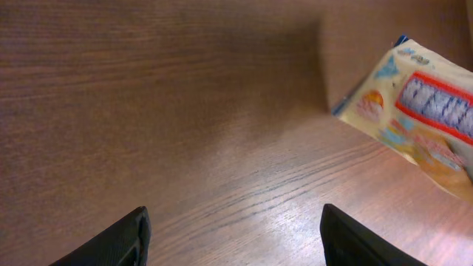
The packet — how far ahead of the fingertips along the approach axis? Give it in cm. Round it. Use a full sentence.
Along the gripper's pointing direction, the packet lies ahead of the fingertips by 18 cm.
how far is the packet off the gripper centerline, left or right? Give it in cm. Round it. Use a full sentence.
Measured sideways from the fingers, the position of the packet is 19 cm to the right.
